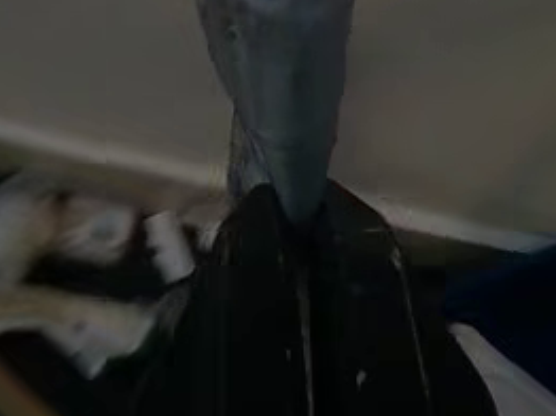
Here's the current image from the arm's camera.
Query: whats closer to the camera the spot at pixel (79, 349) or the spot at pixel (264, 243)
Options: the spot at pixel (79, 349) | the spot at pixel (264, 243)
Result: the spot at pixel (264, 243)
Query: Nearer to camera: the spot at pixel (149, 164), or the spot at pixel (240, 351)?
Options: the spot at pixel (240, 351) | the spot at pixel (149, 164)
Result: the spot at pixel (240, 351)
Query: Estimate the camera's range to the spot at pixel (450, 355).
Options: 4 in | 3 in | 6 in | 9 in
Result: 3 in
Query: Looking at this photo, what's the depth of the spot at pixel (7, 153)?
Options: 10 in | 6 in | 32 in | 18 in
Result: 32 in
Query: what depth is the spot at pixel (7, 200) at
Options: 9 in | 32 in | 21 in | 14 in
Result: 32 in
Query: Say how far the spot at pixel (79, 349) is from the spot at pixel (7, 200).
Options: 4 in | 6 in | 2 in | 11 in
Result: 6 in
